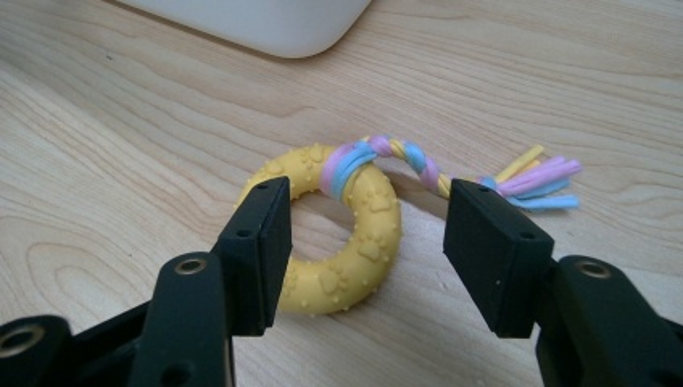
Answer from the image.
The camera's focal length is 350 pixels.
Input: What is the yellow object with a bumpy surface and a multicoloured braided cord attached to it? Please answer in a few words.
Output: A ring-shaped chew toy
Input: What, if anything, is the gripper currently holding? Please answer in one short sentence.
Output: The gripper is not holding anything, as its jaws are open.
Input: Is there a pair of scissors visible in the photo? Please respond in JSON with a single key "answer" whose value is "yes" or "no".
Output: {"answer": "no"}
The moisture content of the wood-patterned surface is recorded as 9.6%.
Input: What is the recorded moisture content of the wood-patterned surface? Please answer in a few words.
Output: 9.6%
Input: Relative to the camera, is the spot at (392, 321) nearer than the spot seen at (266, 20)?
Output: Yes.
